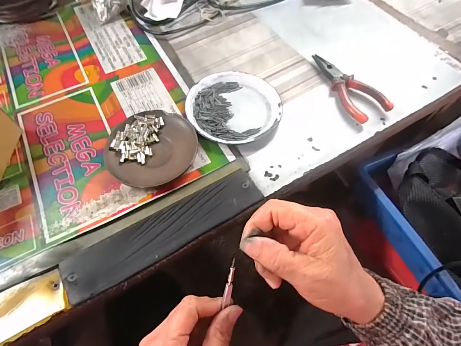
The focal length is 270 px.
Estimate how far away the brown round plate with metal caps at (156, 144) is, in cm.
35.2
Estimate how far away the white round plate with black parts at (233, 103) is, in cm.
38.9
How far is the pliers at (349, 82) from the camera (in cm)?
41.3
